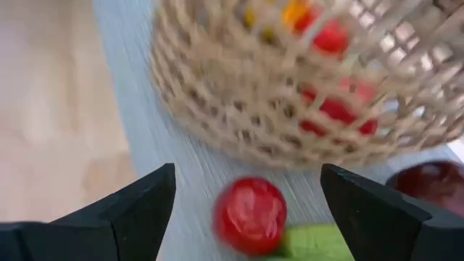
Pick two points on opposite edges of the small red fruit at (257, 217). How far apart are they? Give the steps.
Real size ≈ 5.2 cm
Endpoints: (218, 202), (283, 227)
Size in pixels = √((283 - 218)² + (227 - 202)²) = 70 px
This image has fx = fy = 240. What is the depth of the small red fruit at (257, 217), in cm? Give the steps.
Distance = focal length × real size / size in pixels = 240 × 5.2 / 70 = 17.8 cm
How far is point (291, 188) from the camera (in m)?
0.241
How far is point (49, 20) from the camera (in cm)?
30.6
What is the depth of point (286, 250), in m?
0.181
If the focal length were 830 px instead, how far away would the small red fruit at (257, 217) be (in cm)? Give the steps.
Distance = focal length × real size / size in pixels = 830 × 5.2 / 70 = 61.7 cm
